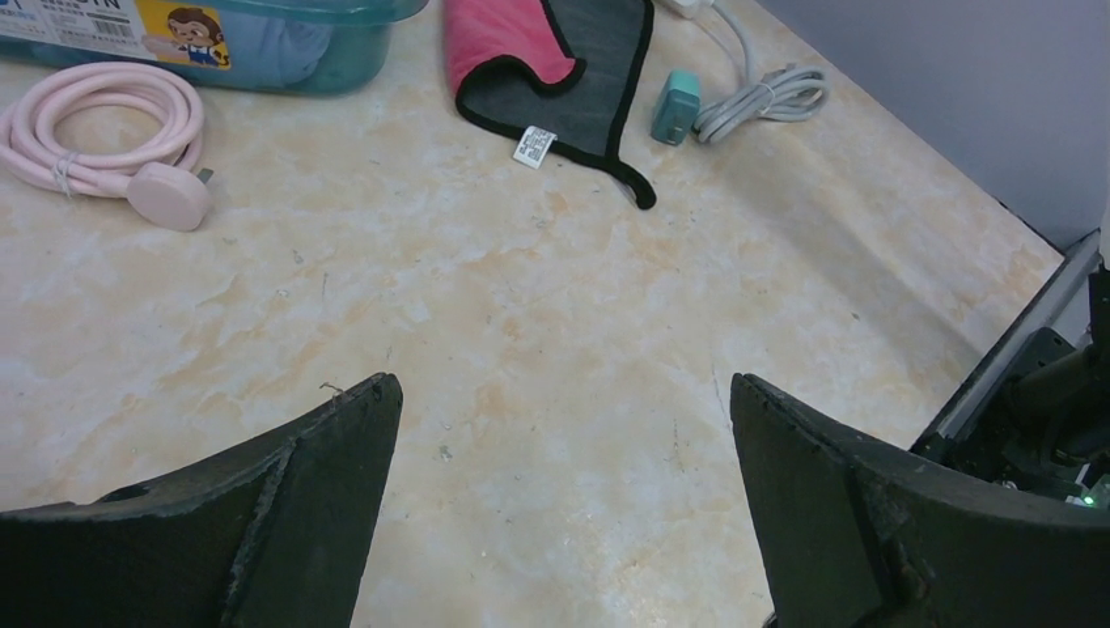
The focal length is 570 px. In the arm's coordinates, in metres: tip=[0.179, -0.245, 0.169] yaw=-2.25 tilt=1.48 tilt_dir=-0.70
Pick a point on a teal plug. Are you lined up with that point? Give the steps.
Teal plug: pixel (680, 98)
Going straight down, the gripper lands at: (483, 532)
Error right in the picture ≈ 0.119 m
Error up in the picture ≈ 0.321 m
Picture right, in the arm's axes = (cos(yaw), sin(yaw)) = (cos(-2.25), sin(-2.25)) = (-0.628, -0.778)
Picture up, in the arm's axes = (-sin(yaw), cos(yaw)) = (0.778, -0.628)
Move = error right × picture right + error up × picture up = 0.119 × (-0.628, -0.778) + 0.321 × (0.778, -0.628) = (0.175, -0.294) m
New position = tip + move = (0.179, -0.245) + (0.175, -0.294) = (0.354, -0.539) m
Distance to move = √(0.175² + (-0.294)²) = 0.342 m
Lined up (within 0.02 m)? 0.342 ≥ 0.02, so no
